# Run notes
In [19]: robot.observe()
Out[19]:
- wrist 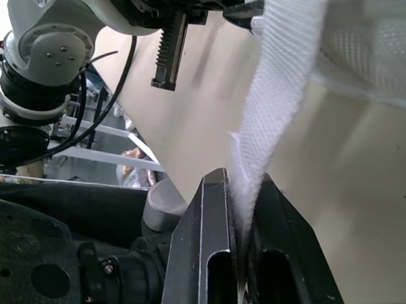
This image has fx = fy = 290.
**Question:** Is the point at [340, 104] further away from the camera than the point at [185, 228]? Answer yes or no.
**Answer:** Yes.

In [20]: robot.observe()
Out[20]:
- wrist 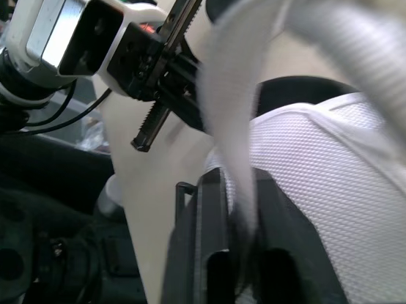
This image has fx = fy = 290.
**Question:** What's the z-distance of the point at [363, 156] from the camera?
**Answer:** It's 8.4 cm away.

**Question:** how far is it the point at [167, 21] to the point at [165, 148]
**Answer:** Somewhere around 10.0 cm.

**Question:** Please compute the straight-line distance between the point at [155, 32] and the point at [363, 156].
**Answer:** My estimate is 14.0 cm.

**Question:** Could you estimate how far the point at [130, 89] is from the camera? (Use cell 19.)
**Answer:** The depth is 28.5 cm.

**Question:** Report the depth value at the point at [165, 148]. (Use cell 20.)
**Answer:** Close to 23.7 cm.

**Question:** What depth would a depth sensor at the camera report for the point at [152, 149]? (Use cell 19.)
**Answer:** The point at [152, 149] sits about 22.5 cm away.

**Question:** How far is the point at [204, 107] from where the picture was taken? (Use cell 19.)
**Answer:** 18.1 cm.

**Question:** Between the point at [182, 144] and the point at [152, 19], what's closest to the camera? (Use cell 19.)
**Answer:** The point at [152, 19] is in front.

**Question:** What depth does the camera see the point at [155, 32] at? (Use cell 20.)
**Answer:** I'd say 17.4 cm.

